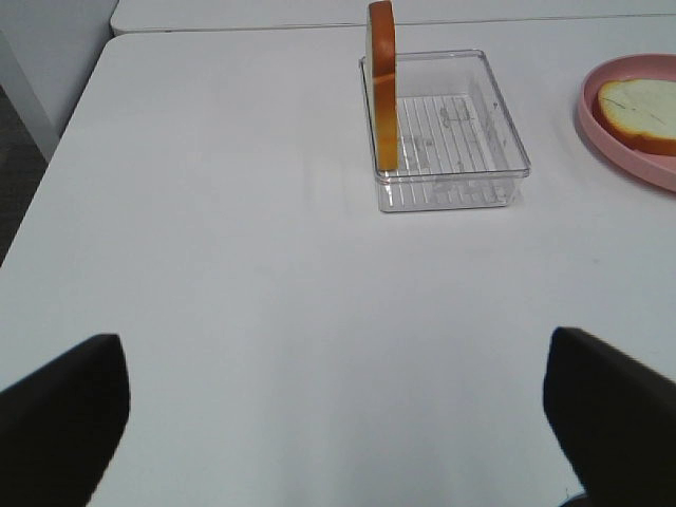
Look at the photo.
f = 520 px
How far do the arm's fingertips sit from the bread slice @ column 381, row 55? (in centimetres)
36.3 centimetres

